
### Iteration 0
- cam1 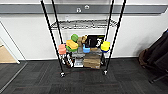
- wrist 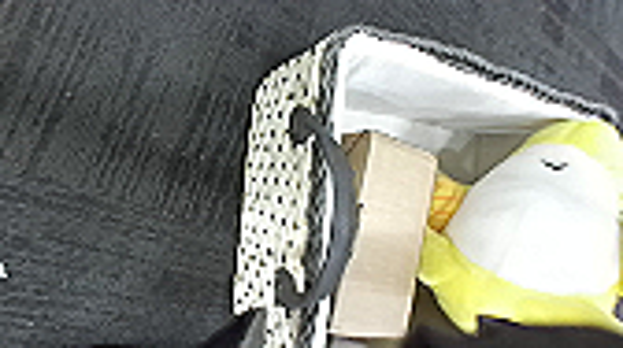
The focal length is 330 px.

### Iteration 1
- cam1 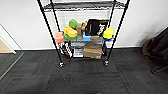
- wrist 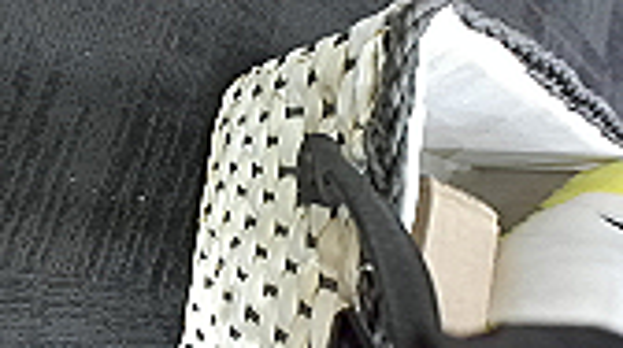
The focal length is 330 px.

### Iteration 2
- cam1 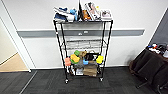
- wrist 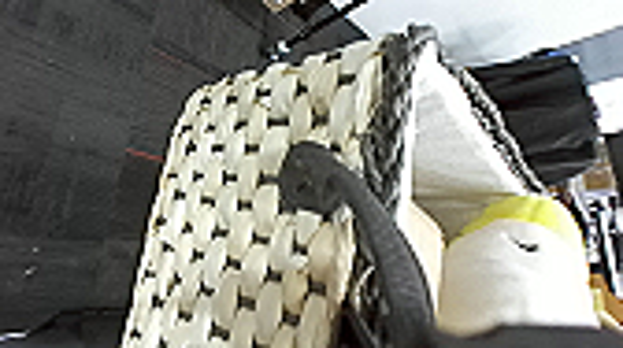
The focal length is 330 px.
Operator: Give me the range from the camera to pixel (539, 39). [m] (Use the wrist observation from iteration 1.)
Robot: About 0.624 m.
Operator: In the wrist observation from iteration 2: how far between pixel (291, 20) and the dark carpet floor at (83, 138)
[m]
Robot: About 0.969 m.
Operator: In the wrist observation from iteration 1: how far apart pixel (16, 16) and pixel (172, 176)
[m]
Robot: About 0.152 m.
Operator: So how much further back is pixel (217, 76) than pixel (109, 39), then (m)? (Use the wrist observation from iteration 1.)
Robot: About 0.047 m.
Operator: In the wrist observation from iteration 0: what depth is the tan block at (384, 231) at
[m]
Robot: About 0.277 m.
